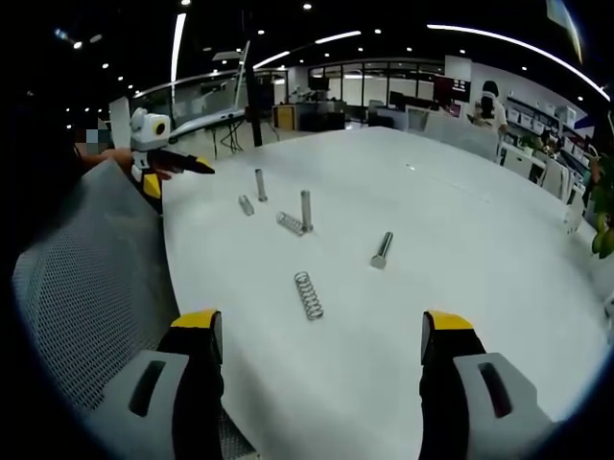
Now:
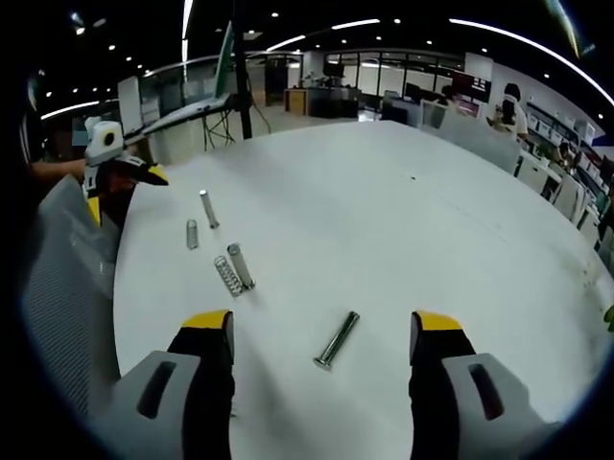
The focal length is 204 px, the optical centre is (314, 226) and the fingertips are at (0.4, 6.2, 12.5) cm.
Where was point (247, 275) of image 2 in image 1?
[309, 218]
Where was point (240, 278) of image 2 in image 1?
[303, 221]
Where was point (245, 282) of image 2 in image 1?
[306, 224]
